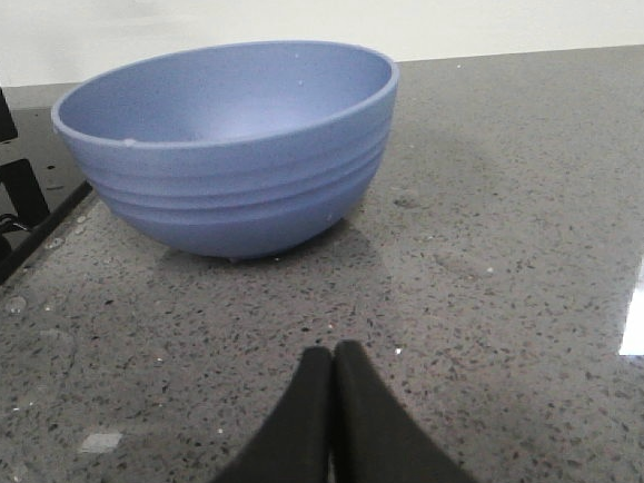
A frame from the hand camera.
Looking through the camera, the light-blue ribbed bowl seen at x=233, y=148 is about 179 mm away.
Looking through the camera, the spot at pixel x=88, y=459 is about 169 mm away.
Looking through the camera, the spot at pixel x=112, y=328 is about 220 mm away.
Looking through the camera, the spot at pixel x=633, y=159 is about 308 mm away.
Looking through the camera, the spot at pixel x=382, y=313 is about 212 mm away.
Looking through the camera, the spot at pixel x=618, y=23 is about 512 mm away.
